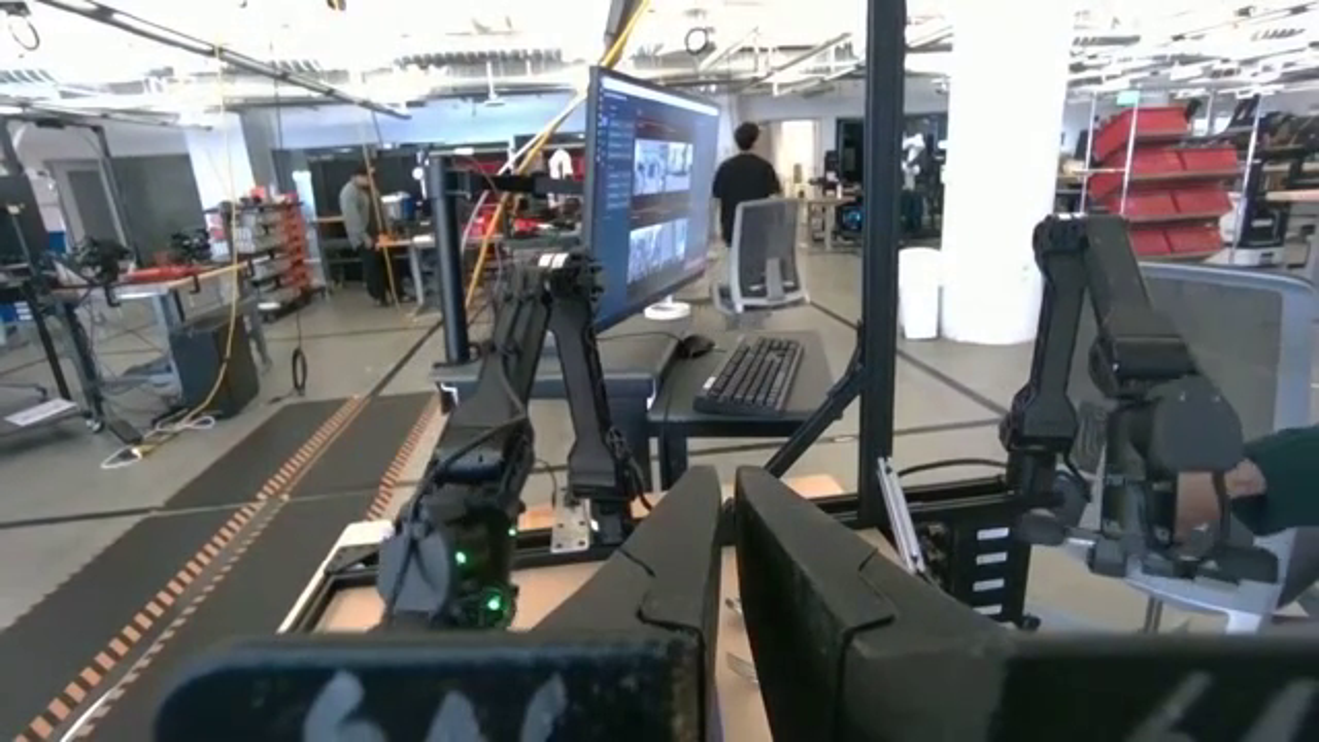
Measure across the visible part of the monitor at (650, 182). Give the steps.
Physical span ≈ 37.4 cm
Endpoints: (646, 305), (654, 85)
Span in pixels = √((654 - 646)² + (305 - 85)²) = 220 px
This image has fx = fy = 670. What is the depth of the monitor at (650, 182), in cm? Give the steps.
Depth = focal length × physical span / span in pixels = 670 × 37.4 / 220 = 113.9 cm
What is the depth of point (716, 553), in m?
0.08
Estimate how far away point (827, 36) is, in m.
4.38
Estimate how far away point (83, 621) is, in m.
2.00
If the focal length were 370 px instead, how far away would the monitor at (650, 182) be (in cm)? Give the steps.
Depth = focal length × physical span / span in pixels = 370 × 37.4 / 220 = 62.9 cm
